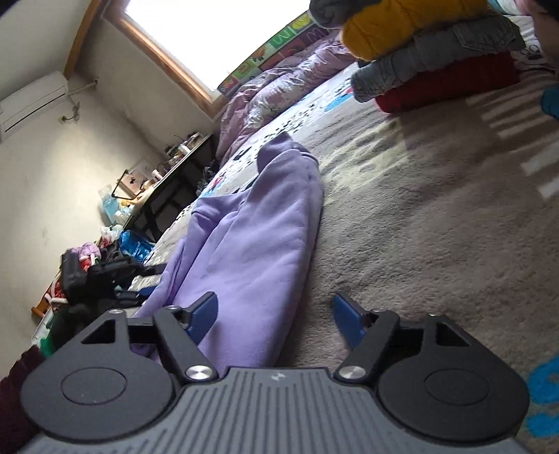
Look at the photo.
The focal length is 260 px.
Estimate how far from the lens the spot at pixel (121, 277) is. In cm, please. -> About 33.2 centimetres.
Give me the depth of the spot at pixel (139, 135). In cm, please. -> Approximately 210.1 centimetres.
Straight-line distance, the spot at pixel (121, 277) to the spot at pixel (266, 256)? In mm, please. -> Just about 263 millimetres.
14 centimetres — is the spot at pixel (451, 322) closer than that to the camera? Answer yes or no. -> yes
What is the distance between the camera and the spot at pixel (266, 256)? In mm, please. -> Looks like 196 millimetres.
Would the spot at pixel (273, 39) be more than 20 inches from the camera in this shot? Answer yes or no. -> yes
